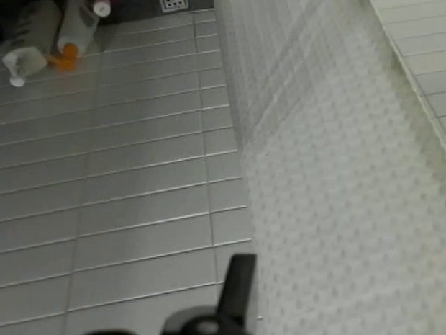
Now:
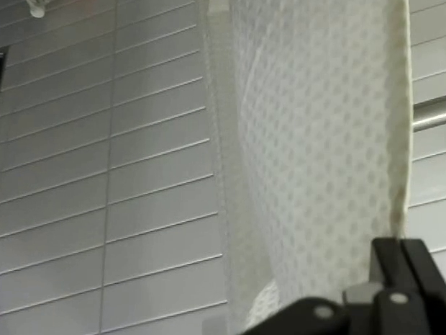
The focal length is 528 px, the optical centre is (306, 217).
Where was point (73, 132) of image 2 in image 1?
[40, 198]
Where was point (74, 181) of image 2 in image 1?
[36, 246]
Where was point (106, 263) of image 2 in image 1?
[66, 331]
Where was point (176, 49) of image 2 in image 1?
[157, 132]
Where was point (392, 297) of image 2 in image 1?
on the gripper
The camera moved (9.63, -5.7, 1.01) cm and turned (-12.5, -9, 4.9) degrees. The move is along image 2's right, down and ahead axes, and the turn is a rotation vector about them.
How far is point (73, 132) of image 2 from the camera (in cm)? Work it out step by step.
Match in image 1: (40, 198)
Lens distortion: small
Without the rotation = (40, 198) rotated by (12.5, 9, -4.9) degrees = (126, 104)
Parallax in x = 126 - 73 = 53 px
Pixels from centre = 126 - 306 = -180 px
Depth = (focal length × move right - pixels from centre × move ahead) / parallax = (528 × 9.63 - (-180) × 1.01) / 53 = (5084.64 - (-181.8)) / 53 = 5266.44 / 53 = 99.4 cm
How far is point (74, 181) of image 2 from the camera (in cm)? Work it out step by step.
Match in image 1: (36, 246)
Lens distortion: small
Without the rotation = (36, 246) rotated by (12.5, 9, -4.9) degrees = (131, 150)
Parallax in x = 131 - 74 = 57 px
Pixels from centre = 131 - 306 = -175 px
Depth = (focal length × move right - pixels from centre × move ahead) / parallax = (528 × 9.63 - (-175) × 1.01) / 57 = (5084.64 - (-176.75)) / 57 = 5261.39 / 57 = 92.3 cm
